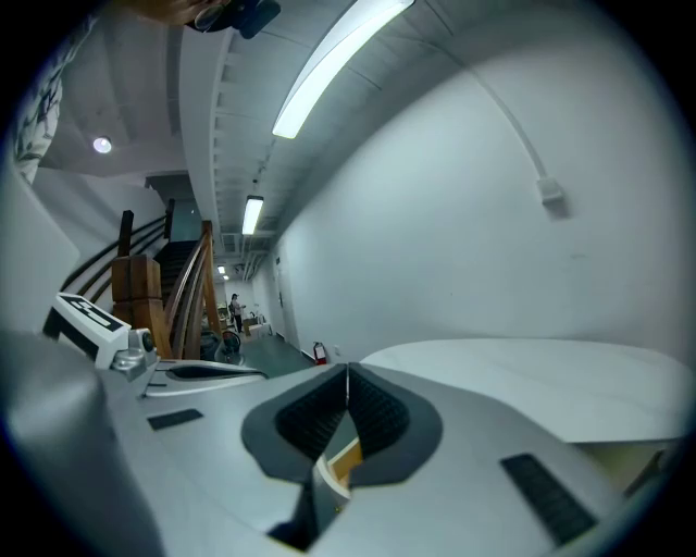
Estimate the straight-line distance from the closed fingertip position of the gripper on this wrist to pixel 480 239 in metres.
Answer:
0.819

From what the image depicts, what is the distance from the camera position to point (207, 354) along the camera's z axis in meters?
1.307

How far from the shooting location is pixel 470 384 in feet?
1.213

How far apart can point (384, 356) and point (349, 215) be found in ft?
3.556

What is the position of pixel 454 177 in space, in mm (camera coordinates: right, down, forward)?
(519, -504, 656)

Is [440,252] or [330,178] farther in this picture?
[330,178]

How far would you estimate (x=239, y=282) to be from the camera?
4816mm

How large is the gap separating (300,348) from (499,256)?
2.934 metres

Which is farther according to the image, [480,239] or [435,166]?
[435,166]

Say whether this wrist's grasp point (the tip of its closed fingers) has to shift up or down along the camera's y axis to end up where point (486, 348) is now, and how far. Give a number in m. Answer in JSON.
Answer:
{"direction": "down", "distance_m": 0.231}

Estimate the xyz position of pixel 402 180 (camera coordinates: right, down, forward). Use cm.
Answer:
(32.7, -60.7, 88.6)

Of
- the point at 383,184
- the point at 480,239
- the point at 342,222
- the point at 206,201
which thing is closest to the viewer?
the point at 480,239

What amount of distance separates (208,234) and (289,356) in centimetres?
243.1

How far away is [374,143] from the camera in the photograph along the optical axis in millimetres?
999

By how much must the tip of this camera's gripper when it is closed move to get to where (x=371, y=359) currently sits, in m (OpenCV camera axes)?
(0.106, 0.304, 0.579)

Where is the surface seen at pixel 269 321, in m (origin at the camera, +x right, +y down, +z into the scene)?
(-2.568, 1.348, 4.873)

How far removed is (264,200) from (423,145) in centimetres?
238.3

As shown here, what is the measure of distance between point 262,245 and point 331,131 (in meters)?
3.252

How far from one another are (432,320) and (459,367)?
0.386 m

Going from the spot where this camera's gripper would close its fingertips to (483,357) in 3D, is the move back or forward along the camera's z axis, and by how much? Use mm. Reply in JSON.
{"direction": "forward", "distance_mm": 372}

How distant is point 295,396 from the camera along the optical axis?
2.57 inches

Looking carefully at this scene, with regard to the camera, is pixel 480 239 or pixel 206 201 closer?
pixel 480 239

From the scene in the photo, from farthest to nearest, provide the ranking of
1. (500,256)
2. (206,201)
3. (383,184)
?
(206,201), (383,184), (500,256)

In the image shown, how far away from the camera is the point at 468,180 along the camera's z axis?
606mm

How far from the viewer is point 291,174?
6.054 feet

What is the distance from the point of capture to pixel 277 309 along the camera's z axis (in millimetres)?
3715

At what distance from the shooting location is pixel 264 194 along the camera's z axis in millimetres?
2116
